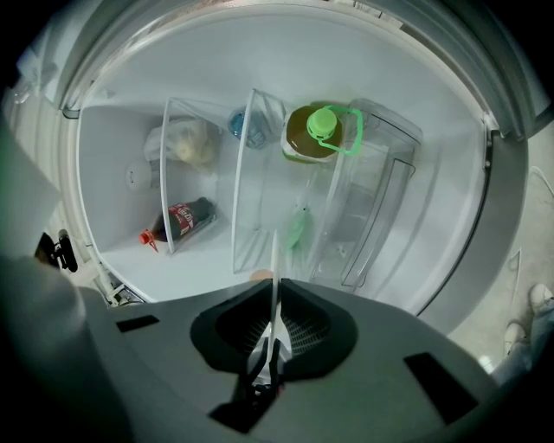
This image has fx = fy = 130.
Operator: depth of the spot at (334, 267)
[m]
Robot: 0.242 m.
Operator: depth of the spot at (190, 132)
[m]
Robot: 0.295 m.
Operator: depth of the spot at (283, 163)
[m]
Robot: 0.461 m.
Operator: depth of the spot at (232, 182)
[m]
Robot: 0.508 m.
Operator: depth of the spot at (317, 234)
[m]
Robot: 0.239 m.
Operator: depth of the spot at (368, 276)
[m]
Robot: 0.244 m.
